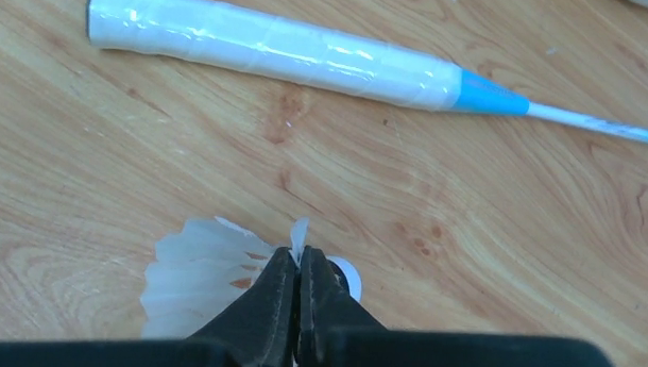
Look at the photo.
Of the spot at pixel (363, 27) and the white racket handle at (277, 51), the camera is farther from the spot at pixel (363, 27).
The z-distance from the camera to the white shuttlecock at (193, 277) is 18.7 cm.
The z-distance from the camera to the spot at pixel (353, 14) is 23.4 cm.
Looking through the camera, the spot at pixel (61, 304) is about 17.1 cm away.
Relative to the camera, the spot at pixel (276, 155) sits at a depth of 20.8 cm.
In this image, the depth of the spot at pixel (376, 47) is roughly 20.8 cm.
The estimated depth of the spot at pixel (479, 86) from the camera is 22.1 cm.
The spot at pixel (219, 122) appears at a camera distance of 20.3 cm.
